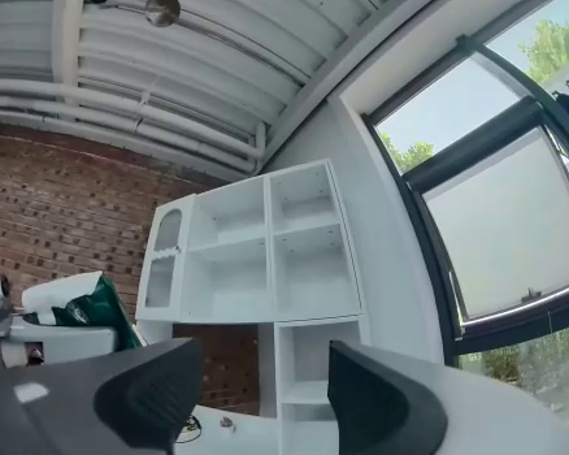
checking depth order, the spot at <157, 310> or the spot at <146, 129> nearer the camera?

The spot at <157, 310> sits closer.

Work out how far the spot at <408, 208> is from the camera's viewpoint.

Estimated at 94.0 centimetres.

How much more distant than the spot at <356, 74> is the spot at <229, 178>?

65.0 centimetres farther.

Is the spot at <402, 107> more distant from the camera than 300 centimetres?

No

